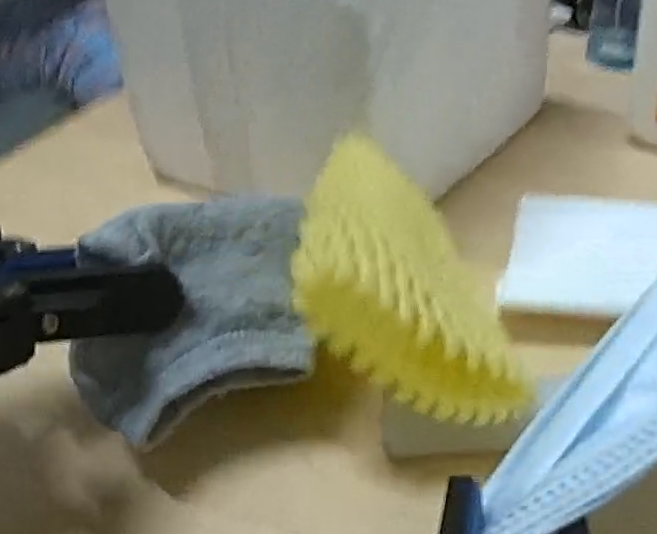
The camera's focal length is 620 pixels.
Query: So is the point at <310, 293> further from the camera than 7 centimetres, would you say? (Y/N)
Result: Y
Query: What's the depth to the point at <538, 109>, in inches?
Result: 14 inches
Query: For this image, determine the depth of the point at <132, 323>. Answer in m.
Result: 0.15 metres
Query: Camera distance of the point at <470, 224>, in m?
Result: 0.26 metres
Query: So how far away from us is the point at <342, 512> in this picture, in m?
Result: 0.16 metres
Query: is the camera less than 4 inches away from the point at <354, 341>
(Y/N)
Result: N
